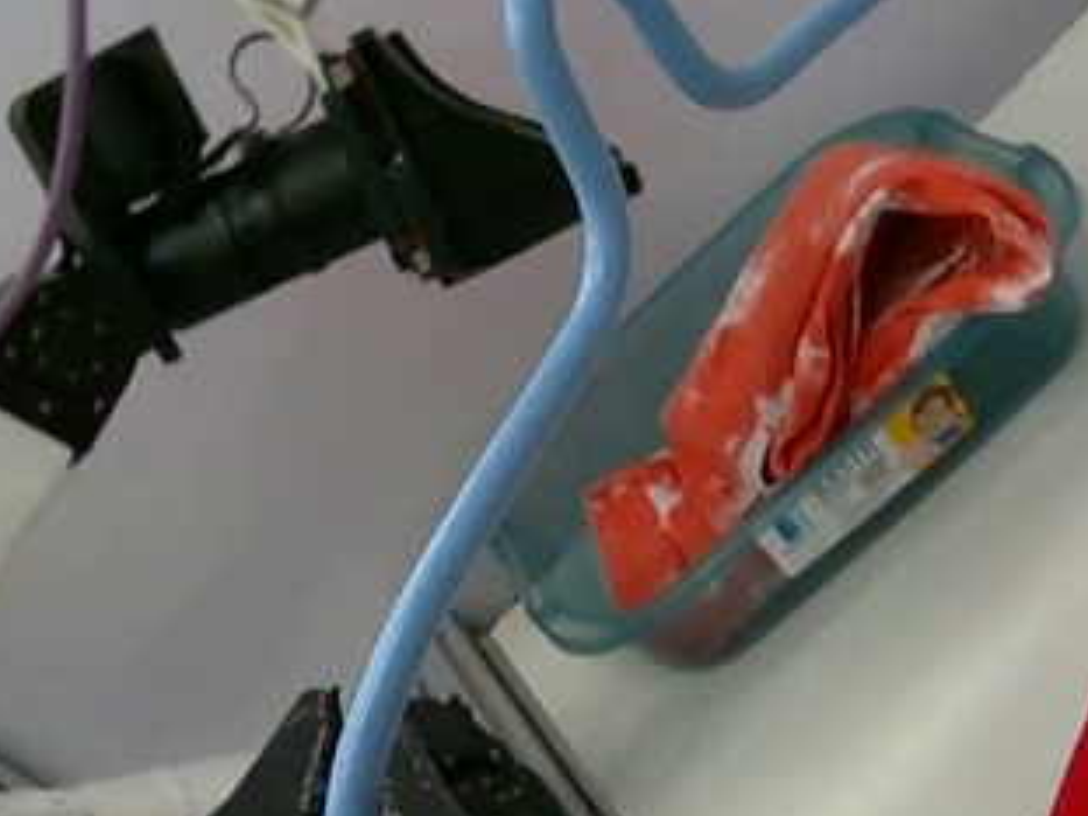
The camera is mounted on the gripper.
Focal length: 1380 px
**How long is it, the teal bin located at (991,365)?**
363 mm, roughly.

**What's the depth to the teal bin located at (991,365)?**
Its depth is about 699 mm.

